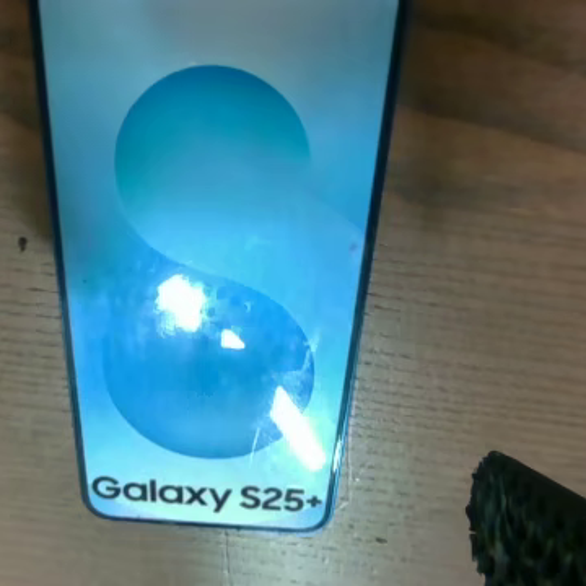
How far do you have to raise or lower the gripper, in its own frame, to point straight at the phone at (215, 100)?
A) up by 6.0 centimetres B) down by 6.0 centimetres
A)
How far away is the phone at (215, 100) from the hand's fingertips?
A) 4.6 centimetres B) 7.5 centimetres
B)
